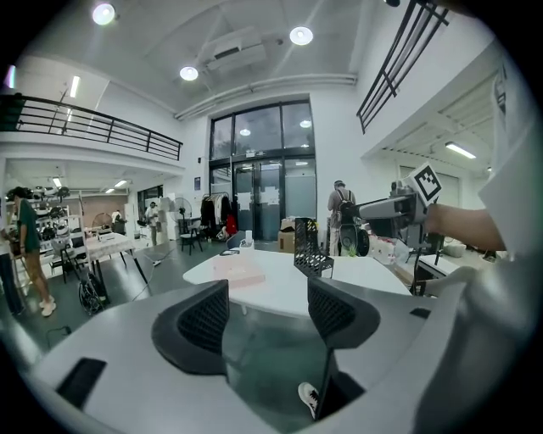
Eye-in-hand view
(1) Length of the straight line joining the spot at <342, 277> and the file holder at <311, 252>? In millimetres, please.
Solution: 225
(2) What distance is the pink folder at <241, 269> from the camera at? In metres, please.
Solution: 0.641
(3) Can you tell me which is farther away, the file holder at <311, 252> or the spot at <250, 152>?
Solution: spot at <250, 152>
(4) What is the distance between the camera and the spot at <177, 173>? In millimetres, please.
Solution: 3943
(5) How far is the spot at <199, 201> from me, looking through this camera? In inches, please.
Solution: 159.1
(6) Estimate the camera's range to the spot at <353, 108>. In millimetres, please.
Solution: 2555
